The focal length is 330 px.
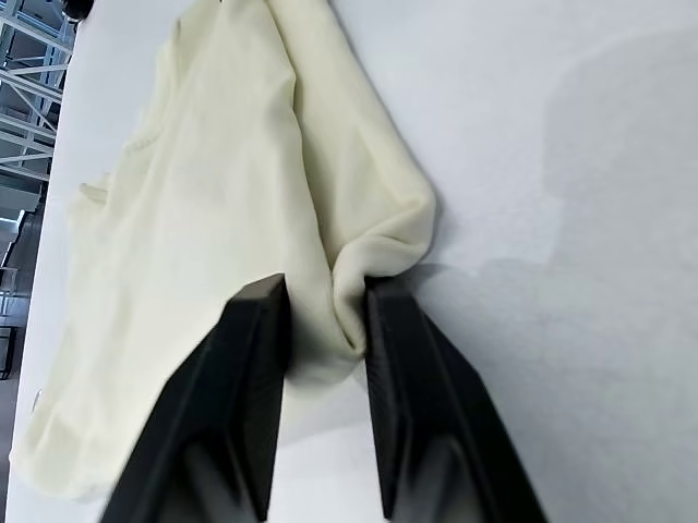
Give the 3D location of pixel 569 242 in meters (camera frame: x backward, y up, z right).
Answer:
(-0.072, 0.008, 0.048)

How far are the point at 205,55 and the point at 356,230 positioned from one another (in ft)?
0.562

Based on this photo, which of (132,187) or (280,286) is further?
(132,187)

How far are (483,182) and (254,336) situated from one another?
67 millimetres

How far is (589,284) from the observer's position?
0.070m

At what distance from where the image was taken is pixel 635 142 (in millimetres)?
67

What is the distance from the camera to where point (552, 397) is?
71 millimetres

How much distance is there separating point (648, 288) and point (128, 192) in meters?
0.287

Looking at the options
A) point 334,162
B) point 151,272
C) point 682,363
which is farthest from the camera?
point 151,272

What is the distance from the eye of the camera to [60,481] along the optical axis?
0.222 metres

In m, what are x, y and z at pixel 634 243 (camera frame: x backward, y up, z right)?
(-0.066, 0.007, 0.057)

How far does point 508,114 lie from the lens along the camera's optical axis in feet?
0.274

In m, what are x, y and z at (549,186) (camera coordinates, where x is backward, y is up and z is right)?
(-0.076, 0.021, 0.046)

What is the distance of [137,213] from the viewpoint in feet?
0.729

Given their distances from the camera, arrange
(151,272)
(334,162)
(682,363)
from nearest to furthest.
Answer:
(682,363) < (334,162) < (151,272)

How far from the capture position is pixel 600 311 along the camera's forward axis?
6.8 cm

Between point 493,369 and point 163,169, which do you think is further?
point 163,169

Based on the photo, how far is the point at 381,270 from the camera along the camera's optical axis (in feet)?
0.268

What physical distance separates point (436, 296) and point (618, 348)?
0.126 feet

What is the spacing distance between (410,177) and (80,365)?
0.893ft

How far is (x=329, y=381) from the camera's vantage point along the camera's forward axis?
0.086 m

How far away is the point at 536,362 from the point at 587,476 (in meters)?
0.023

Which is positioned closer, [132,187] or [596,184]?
[596,184]
